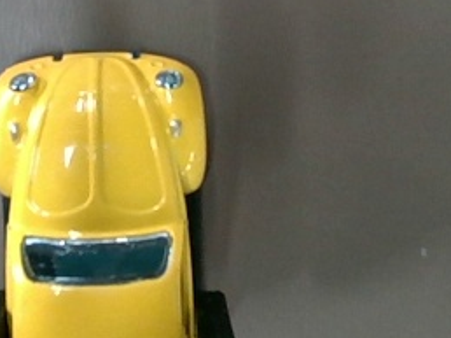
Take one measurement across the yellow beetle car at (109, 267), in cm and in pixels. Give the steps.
True size: about 3.7 cm
Opposite edges: (6, 267), (191, 267)
Apparent size = 191 - 6 = 185 px
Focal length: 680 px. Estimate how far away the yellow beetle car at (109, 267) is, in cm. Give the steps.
Depth = focal length * true size / apparent size = 680 * 3.7 / 185 = 13.6 cm
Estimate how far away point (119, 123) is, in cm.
13.5
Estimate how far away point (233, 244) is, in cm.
16.2
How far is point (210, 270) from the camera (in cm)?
16.2
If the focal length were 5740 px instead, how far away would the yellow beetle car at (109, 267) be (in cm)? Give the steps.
Depth = focal length * true size / apparent size = 5740 * 3.7 / 185 = 114.8 cm
